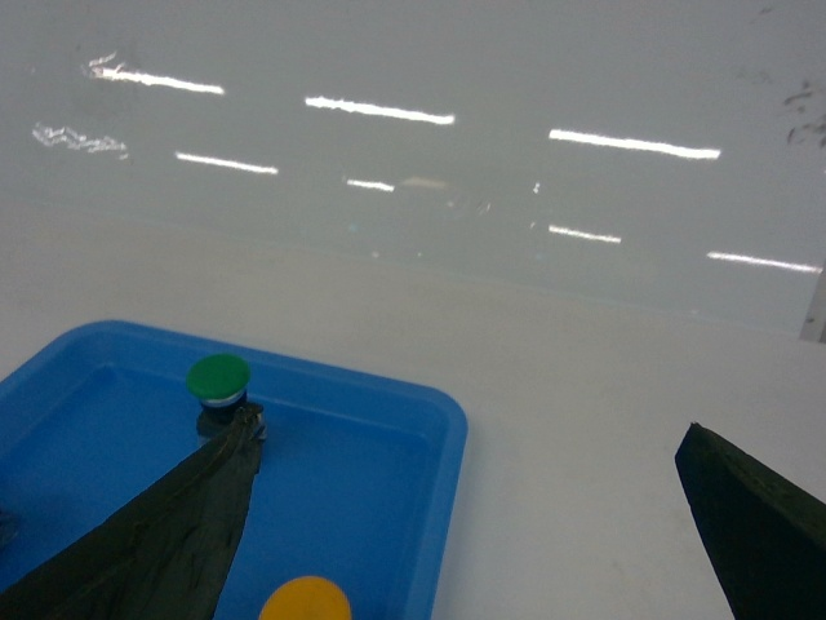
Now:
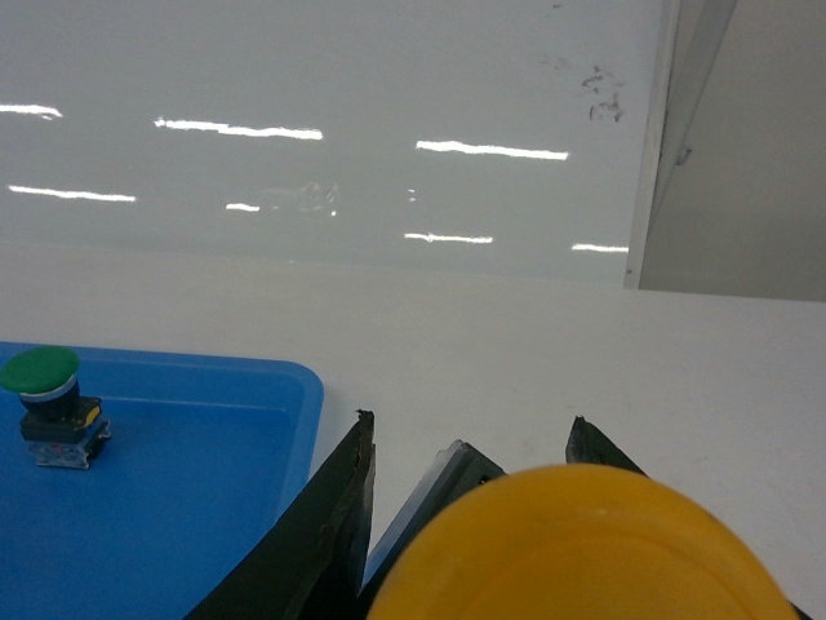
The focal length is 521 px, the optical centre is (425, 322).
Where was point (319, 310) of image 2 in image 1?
[458, 326]
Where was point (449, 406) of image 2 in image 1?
[593, 455]
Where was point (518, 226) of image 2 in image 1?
[678, 255]
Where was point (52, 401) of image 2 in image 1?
[226, 407]
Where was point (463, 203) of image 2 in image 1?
[620, 224]
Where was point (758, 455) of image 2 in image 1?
out of view
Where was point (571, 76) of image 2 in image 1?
[771, 92]
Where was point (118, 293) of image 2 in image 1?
[268, 285]
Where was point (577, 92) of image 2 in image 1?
[775, 110]
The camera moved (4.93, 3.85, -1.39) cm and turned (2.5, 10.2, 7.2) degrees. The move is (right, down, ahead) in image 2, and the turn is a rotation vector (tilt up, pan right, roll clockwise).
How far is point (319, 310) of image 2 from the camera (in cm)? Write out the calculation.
In image 1: (458, 326)
Lens distortion: small
With the camera's turn undone = (458, 326) rotated by (-2.5, -10.2, -7.2) degrees = (367, 350)
Disparity in x = 367 - 319 = 48 px
Pixels from centre = 367 - 425 = -58 px
Depth = (focal length · move right - pixels from centre · move ahead) / disparity = (521 · 4.93 - (-58) · (-1.39)) / 48 = (2568.53 - 80.62) / 48 = 2487.91 / 48 = 51.8 cm
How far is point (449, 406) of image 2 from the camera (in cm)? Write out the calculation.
In image 1: (593, 455)
Lens distortion: small
With the camera's turn undone = (593, 455) rotated by (-2.5, -10.2, -7.2) degrees = (513, 457)
Disparity in x = 513 - 449 = 64 px
Pixels from centre = 513 - 425 = 88 px
Depth = (focal length · move right - pixels from centre · move ahead) / disparity = (521 · 4.93 - 88 · (-1.39)) / 64 = (2568.53 - (-122.32)) / 64 = 2690.85 / 64 = 42.0 cm
